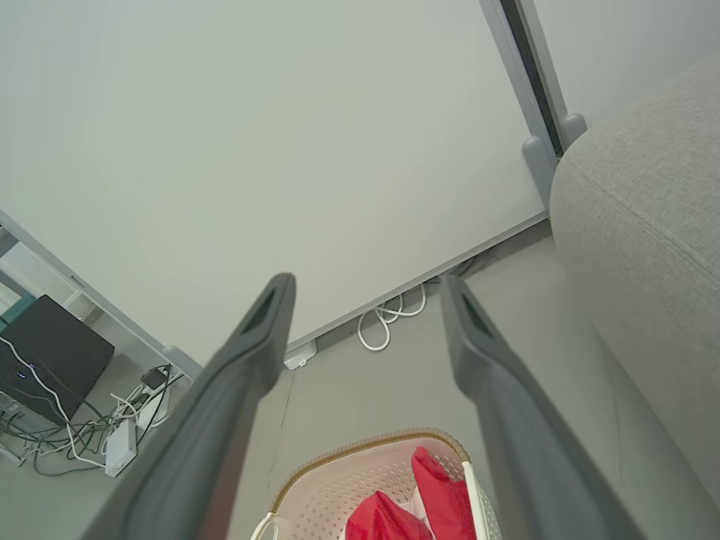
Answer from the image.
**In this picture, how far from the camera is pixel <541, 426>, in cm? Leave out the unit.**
6.1

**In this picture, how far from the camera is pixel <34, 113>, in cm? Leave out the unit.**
63.2

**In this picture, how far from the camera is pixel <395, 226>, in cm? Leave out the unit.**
77.0

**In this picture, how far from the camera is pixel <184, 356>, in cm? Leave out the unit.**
95.5

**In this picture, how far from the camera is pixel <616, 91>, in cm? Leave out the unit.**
63.6

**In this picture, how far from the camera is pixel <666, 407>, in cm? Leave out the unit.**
30.5

